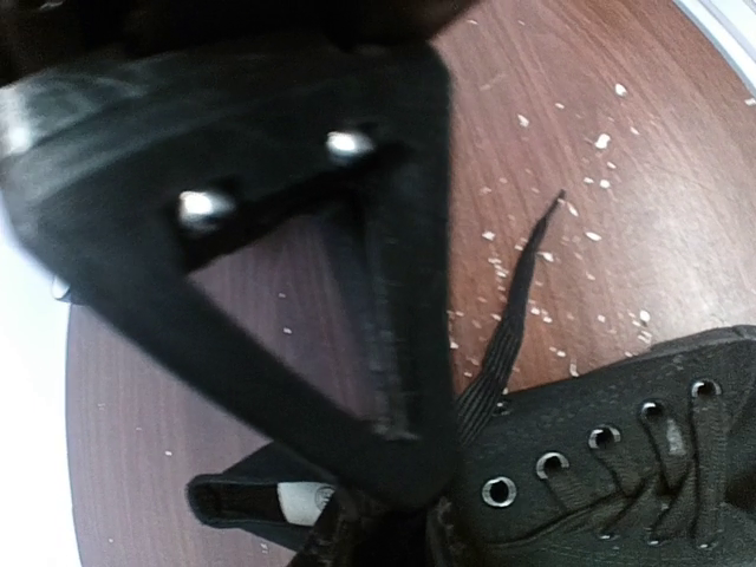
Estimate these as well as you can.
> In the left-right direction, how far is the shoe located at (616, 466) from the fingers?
2.4 in to the right
